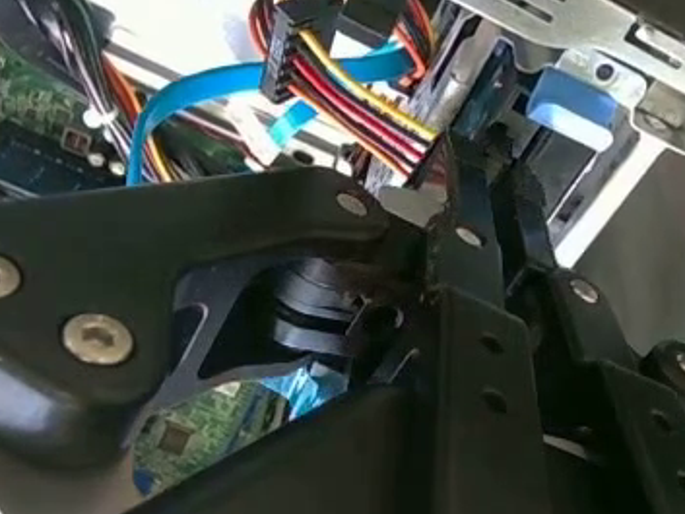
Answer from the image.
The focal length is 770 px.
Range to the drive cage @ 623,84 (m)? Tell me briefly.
The drive cage @ 623,84 lies at roughly 0.140 m from the camera.
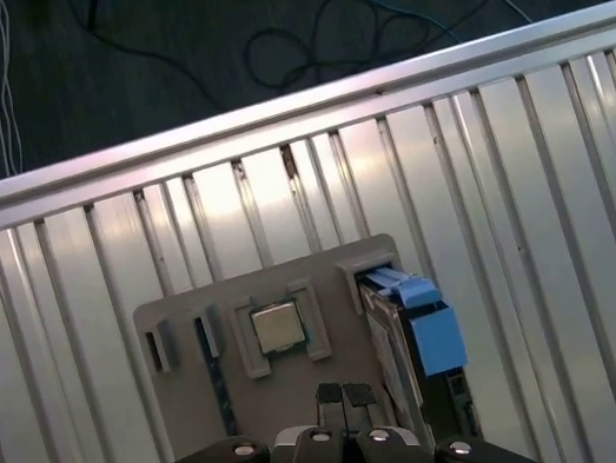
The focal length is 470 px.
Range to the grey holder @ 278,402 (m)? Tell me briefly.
The grey holder @ 278,402 lies at roughly 0.355 m from the camera.
